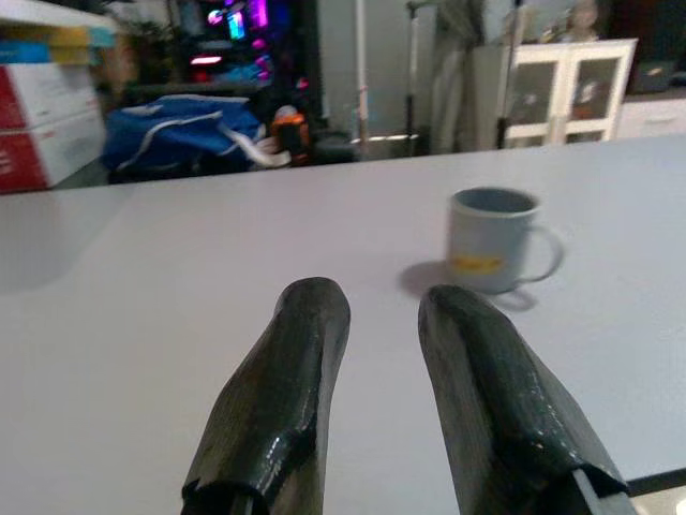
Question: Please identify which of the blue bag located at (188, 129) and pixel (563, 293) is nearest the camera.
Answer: pixel (563, 293)

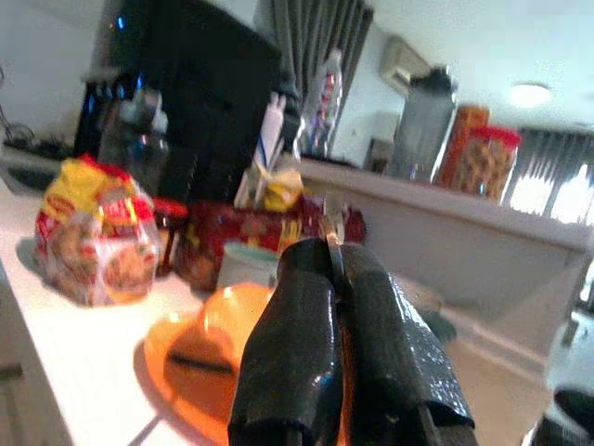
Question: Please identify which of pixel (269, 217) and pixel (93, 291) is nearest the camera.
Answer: pixel (93, 291)

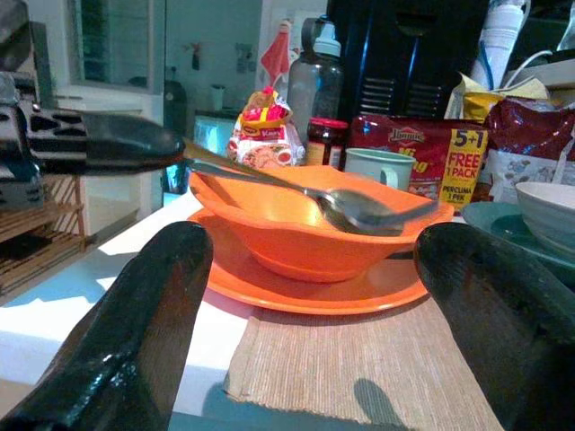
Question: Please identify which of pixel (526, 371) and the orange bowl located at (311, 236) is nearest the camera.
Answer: pixel (526, 371)

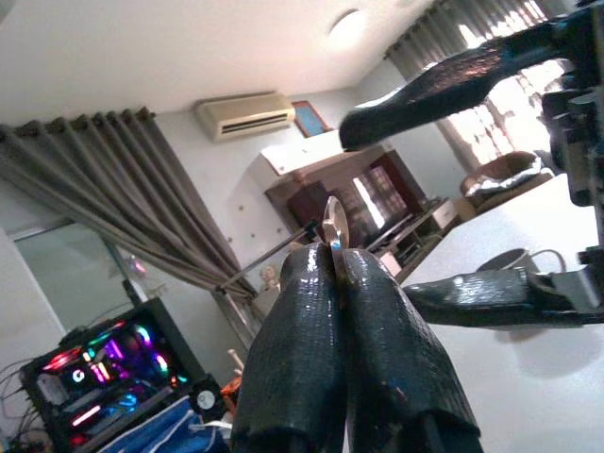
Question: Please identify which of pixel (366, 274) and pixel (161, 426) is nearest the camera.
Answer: pixel (366, 274)

